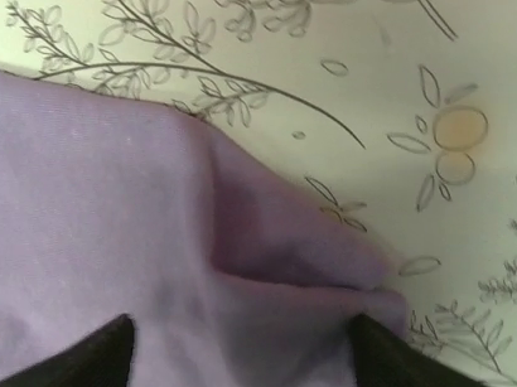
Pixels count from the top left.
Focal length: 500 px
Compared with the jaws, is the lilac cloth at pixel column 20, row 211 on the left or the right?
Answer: I'm going with left.
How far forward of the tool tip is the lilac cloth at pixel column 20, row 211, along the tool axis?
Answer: 3.5 centimetres in the pointing direction.
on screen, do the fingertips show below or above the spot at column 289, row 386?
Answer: The fingertips appear above the spot at column 289, row 386 in the shot.
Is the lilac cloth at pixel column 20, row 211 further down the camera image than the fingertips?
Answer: No.
